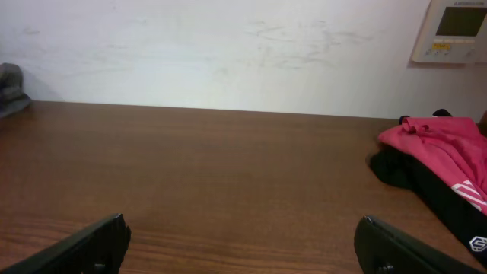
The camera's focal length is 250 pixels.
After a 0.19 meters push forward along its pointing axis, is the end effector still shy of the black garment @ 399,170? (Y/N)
Y
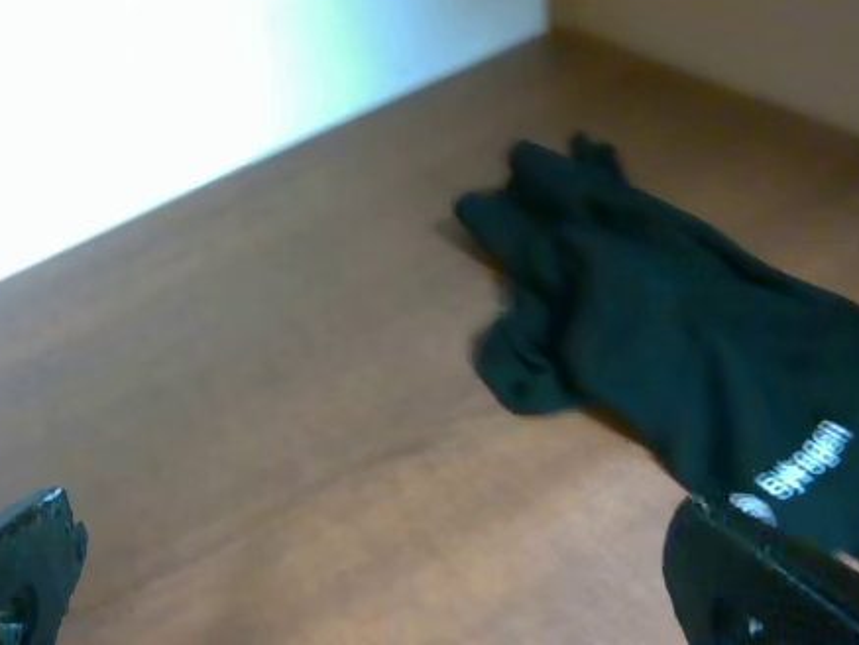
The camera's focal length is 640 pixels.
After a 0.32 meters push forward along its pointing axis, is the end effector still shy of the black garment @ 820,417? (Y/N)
N
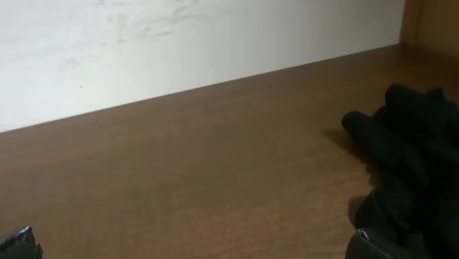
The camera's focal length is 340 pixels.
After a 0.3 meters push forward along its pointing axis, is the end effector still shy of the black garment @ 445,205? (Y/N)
N
